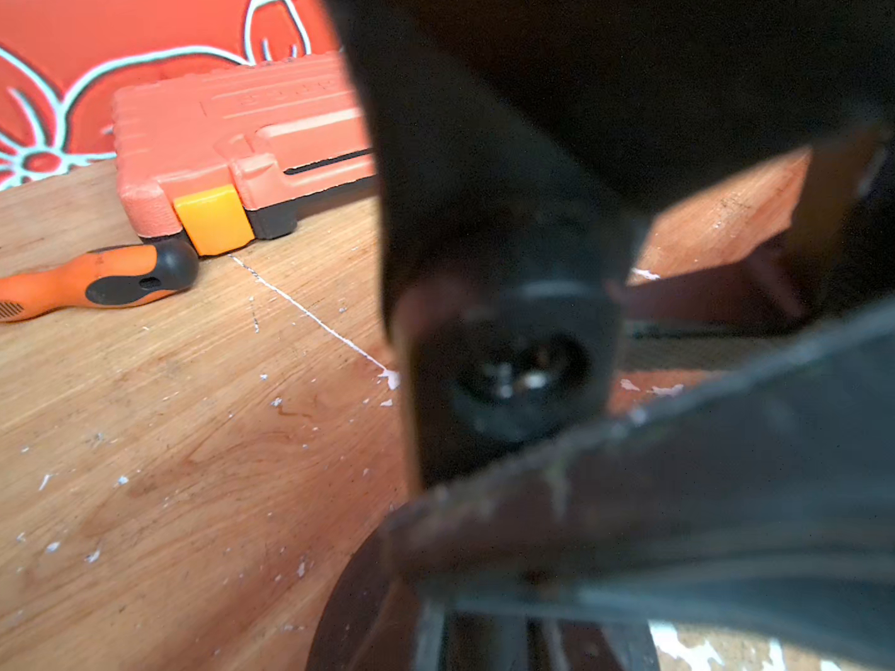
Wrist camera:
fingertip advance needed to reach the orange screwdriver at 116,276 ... 15.0 cm
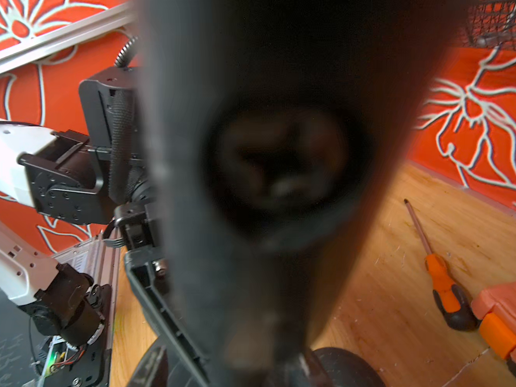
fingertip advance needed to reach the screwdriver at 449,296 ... 19.9 cm
